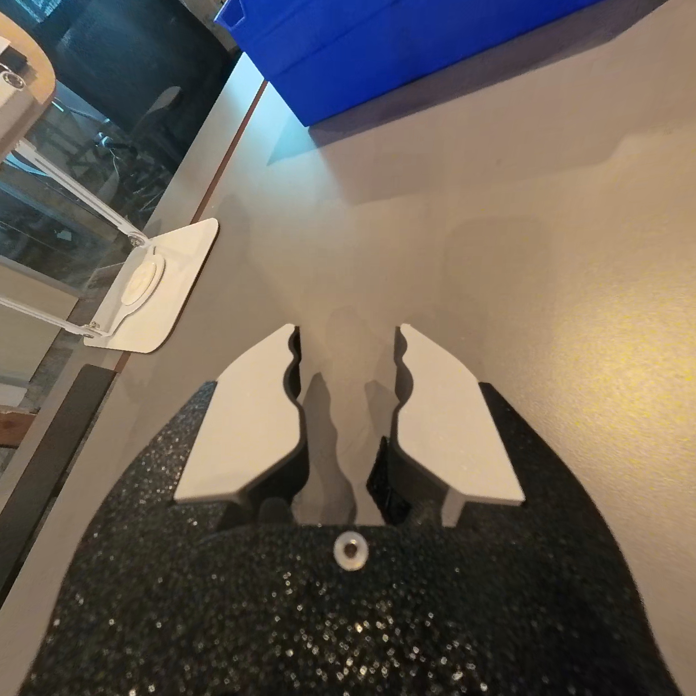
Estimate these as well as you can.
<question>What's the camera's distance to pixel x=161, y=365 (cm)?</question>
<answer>Around 27.2 cm.</answer>
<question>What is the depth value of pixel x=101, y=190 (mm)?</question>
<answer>Close to 2257 mm.</answer>
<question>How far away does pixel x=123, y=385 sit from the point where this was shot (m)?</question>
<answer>It's roughly 0.293 m from the lens.</answer>
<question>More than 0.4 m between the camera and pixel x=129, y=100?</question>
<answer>yes</answer>
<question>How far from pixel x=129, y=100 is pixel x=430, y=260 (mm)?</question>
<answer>approx 1159 mm</answer>
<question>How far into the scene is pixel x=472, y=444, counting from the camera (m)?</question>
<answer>0.073 m from the camera.</answer>
